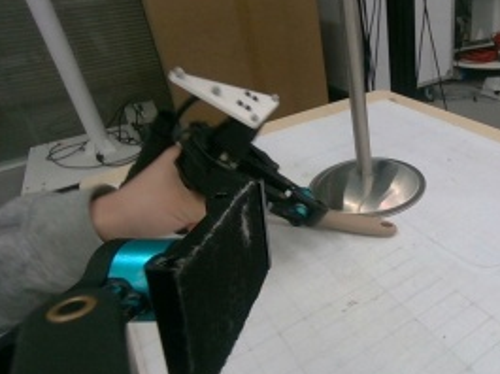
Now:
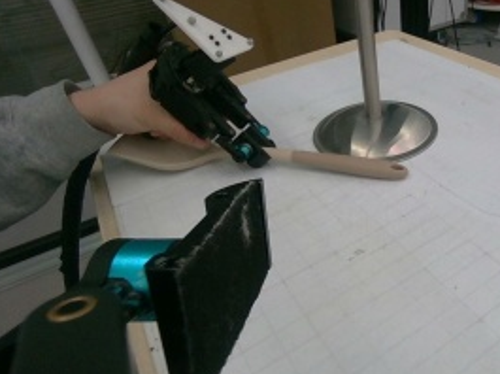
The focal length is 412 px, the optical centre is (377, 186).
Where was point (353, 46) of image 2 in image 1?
[345, 105]
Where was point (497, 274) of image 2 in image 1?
[483, 323]
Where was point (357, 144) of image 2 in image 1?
[349, 199]
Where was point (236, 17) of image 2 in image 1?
[234, 76]
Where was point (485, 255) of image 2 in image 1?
[472, 305]
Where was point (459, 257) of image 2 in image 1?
[447, 307]
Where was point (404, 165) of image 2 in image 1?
[393, 221]
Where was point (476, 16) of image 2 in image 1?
[461, 73]
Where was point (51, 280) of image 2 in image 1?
hidden
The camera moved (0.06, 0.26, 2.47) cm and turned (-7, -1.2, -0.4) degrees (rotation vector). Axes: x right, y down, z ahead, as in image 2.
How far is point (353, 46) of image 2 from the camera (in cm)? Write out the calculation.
Match in image 1: (345, 105)
Lens distortion: small
With the camera's turn undone = (345, 105) rotated by (7, 1.2, 0.4) degrees = (354, 51)
Disparity in y = 51 − 46 = 5 px, too small to triangulate
Estimated depth ≈ 75.4 cm
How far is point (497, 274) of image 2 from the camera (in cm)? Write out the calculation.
Match in image 1: (483, 323)
Lens distortion: small
With the camera's turn undone = (483, 323) rotated by (7, 1.2, 0.4) degrees = (488, 270)
Disparity in x = 488 − 497 = -9 px, too small to triangulate
Estimated depth ≈ 30.7 cm
